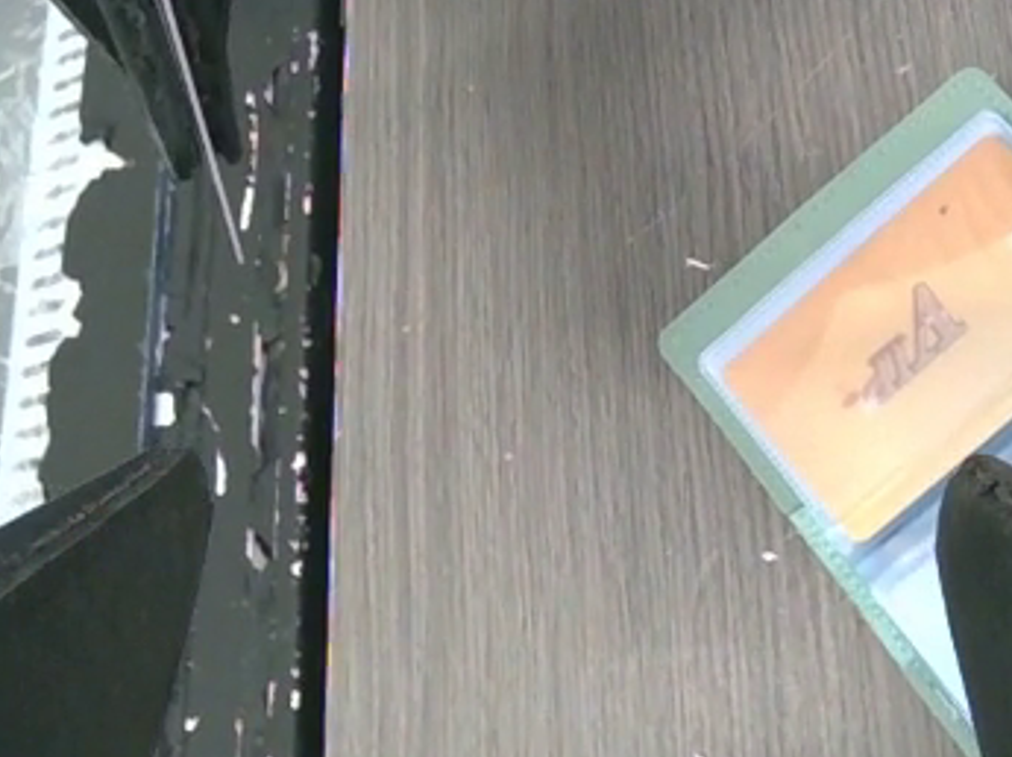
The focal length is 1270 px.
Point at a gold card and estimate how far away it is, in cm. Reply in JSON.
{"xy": [987, 286], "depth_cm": 28.6}
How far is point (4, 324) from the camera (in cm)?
44.1
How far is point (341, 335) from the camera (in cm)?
37.9
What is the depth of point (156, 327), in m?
0.410
